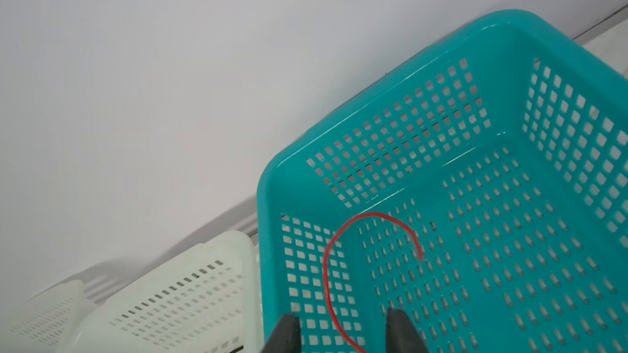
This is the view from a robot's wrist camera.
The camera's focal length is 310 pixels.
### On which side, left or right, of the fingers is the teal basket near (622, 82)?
right

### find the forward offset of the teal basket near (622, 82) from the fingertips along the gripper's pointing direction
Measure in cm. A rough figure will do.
11 cm

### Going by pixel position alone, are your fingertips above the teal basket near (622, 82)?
no

